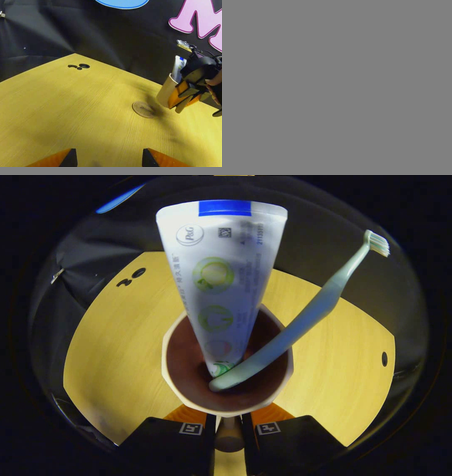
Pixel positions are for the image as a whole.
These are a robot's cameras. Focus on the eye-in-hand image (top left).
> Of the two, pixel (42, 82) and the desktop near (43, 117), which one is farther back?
Pixel (42, 82), it's more distant.
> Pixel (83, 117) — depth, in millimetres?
I'd say 354mm.
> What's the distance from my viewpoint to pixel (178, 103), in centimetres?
Depth: 36.7cm.
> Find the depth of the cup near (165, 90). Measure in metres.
Depth: 0.410m.
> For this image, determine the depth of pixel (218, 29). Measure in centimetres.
45.4cm, roughly.
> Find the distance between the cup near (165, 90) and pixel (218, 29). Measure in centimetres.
My estimate is 46.7cm.
